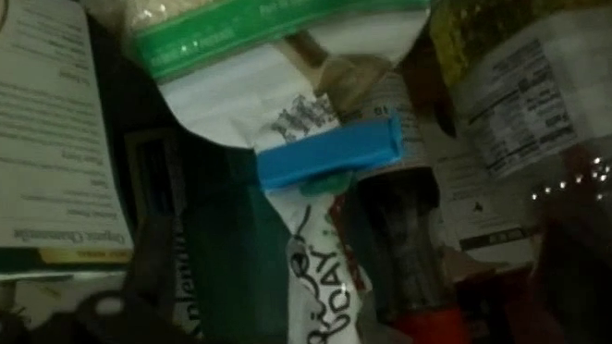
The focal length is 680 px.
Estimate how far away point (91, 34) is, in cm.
27.1
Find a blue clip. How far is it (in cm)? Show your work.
Position in the image: (357, 147)
Opposite edges: (257, 169), (401, 137)
Size in pixels = sqrt((401 - 257)^2 + (169 - 137)^2) = 148 px
Actual size: about 5.3 cm
Distance from the camera = focal length * actual size / size in pixels = 680 * 5.3 / 148 = 24.4 cm
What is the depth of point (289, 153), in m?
0.25
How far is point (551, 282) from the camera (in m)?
0.15
